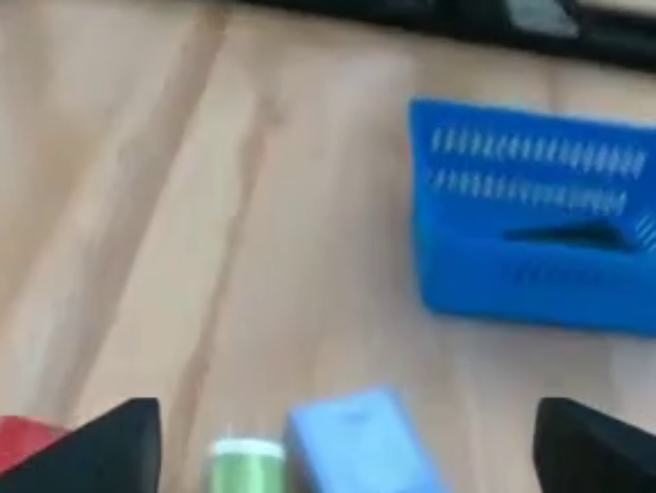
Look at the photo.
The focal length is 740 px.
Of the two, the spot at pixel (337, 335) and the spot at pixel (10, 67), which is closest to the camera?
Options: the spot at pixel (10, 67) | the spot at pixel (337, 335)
the spot at pixel (337, 335)
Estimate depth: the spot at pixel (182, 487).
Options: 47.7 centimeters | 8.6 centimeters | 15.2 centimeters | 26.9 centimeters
26.9 centimeters
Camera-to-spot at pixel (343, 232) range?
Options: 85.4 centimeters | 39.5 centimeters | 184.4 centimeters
39.5 centimeters
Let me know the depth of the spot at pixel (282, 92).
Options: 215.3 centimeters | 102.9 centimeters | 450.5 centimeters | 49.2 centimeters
49.2 centimeters
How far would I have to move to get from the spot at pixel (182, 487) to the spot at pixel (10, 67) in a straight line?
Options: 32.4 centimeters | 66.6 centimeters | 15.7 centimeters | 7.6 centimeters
32.4 centimeters
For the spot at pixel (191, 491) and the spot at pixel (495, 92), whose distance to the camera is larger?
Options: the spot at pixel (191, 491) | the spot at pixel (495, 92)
the spot at pixel (495, 92)
